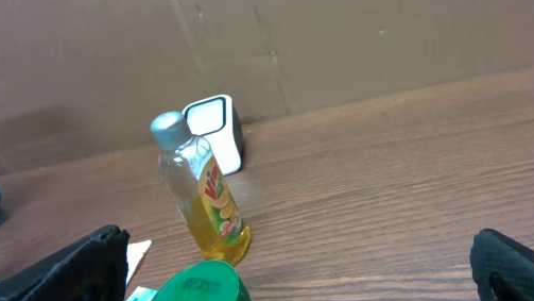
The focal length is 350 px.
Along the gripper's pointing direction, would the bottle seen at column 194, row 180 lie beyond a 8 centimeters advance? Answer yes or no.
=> Yes
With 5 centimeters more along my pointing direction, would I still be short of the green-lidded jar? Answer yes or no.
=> Yes
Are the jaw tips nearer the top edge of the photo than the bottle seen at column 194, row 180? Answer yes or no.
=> No.
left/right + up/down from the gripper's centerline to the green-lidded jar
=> Roughly 6.8 centimeters to the left and 12.6 centimeters down.
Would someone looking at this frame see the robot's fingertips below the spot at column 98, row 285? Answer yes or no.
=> No.
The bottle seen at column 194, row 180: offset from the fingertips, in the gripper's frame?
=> The fingertips will meet the bottle seen at column 194, row 180 after a gripper-frame move of 10.5 centimeters to the left, 11.1 centimeters down and 19.1 centimeters forward.
